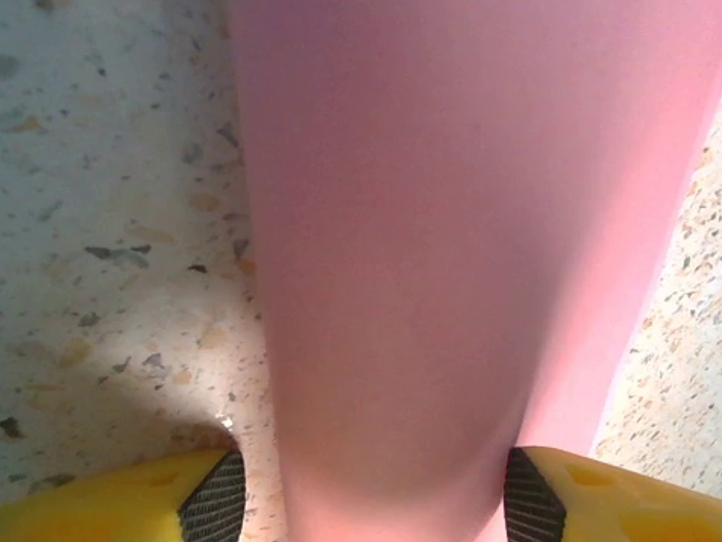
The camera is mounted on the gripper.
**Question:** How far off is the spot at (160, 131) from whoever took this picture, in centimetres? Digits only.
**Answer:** 6.1

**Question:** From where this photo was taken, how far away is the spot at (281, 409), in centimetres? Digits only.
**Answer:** 9.1

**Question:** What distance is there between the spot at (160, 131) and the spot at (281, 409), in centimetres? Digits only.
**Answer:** 4.7

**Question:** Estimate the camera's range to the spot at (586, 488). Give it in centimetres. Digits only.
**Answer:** 7.4

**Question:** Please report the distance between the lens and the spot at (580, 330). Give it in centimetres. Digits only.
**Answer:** 11.9

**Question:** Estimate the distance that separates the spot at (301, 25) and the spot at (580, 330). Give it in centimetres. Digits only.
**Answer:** 8.6

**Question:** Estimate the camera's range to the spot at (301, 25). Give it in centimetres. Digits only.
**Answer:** 6.1

